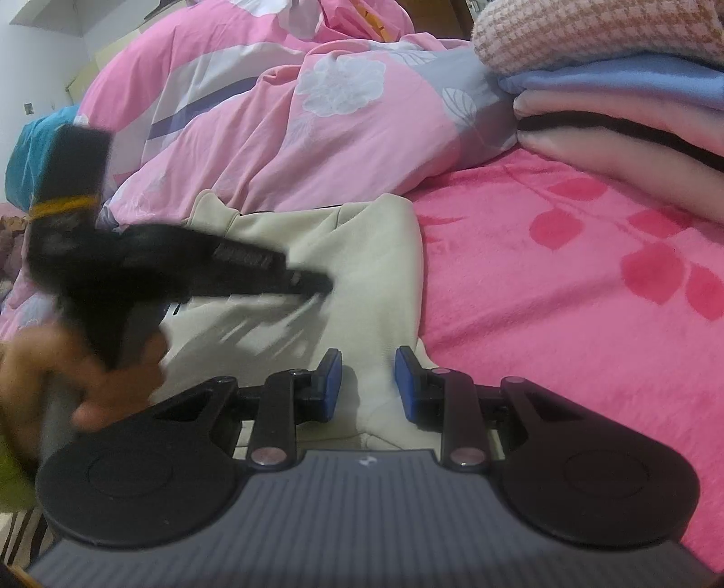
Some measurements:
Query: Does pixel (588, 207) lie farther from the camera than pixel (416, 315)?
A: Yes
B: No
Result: A
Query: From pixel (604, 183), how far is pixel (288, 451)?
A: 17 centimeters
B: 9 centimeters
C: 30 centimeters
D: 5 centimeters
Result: C
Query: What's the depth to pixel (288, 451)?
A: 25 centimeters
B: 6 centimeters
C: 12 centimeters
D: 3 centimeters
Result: B
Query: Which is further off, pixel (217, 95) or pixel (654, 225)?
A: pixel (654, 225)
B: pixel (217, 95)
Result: B
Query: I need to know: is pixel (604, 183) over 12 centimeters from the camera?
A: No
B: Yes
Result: B
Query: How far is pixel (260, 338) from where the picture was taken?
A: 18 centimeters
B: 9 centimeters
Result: A
